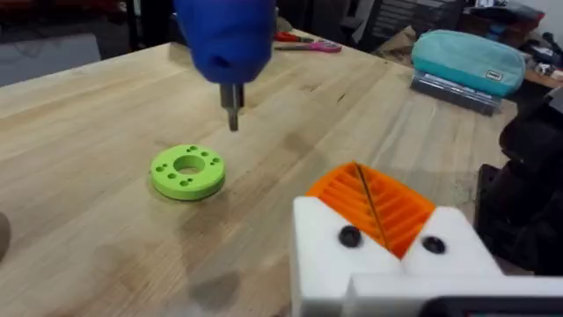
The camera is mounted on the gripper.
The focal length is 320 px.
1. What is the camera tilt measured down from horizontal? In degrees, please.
37°
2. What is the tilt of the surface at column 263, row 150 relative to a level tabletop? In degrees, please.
0°
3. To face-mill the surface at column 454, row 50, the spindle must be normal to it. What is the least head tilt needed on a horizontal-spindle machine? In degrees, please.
50°
